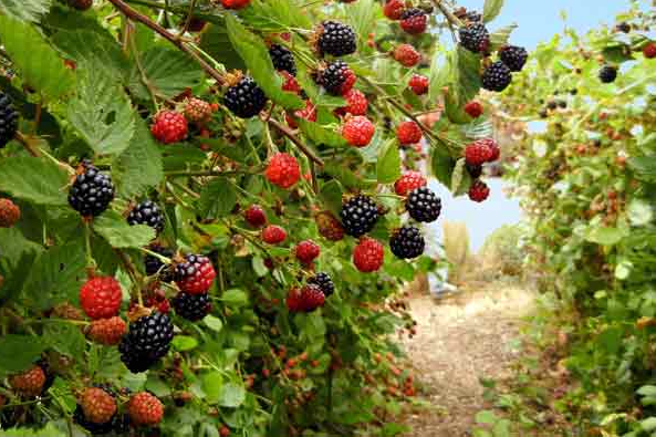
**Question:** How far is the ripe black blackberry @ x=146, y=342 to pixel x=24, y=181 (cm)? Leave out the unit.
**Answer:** 8.7

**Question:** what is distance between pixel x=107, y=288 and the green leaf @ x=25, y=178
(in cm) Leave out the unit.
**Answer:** 5.9

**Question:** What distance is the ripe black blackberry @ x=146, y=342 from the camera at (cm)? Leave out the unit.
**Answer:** 48.5

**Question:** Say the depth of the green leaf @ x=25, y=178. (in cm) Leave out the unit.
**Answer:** 45.0

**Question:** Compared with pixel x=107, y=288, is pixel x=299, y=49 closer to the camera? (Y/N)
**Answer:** N

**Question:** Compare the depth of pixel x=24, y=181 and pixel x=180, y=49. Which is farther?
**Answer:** pixel x=180, y=49

